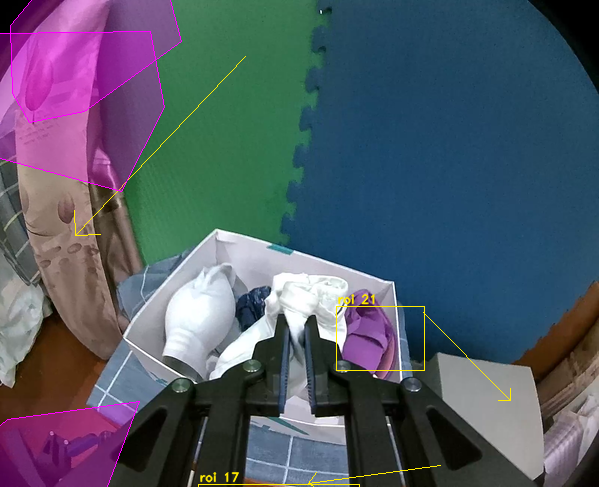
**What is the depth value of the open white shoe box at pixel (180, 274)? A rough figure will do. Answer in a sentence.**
That's 264mm.

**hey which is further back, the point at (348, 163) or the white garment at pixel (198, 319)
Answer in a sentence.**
The point at (348, 163), it's more distant.

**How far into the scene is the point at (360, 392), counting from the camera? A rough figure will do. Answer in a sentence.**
It's about 61mm away.

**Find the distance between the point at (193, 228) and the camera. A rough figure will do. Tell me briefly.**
Approximately 537mm.

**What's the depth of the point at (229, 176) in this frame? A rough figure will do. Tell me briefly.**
Looks like 445mm.

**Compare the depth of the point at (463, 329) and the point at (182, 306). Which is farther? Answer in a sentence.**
The point at (463, 329) is farther.

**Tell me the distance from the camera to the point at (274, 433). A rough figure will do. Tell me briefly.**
Around 223mm.

